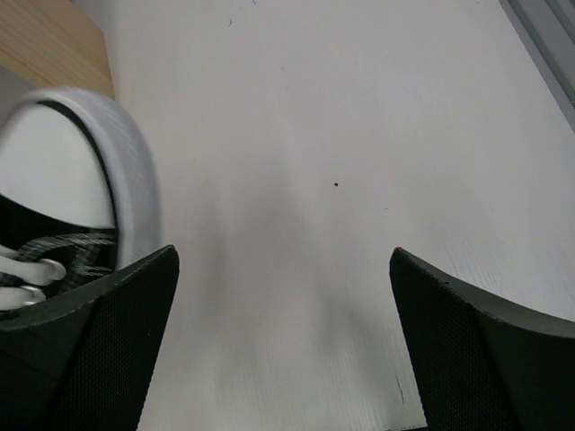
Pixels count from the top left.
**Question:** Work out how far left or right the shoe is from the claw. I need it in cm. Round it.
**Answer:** left 10cm

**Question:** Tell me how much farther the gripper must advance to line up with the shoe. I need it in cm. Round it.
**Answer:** 4cm

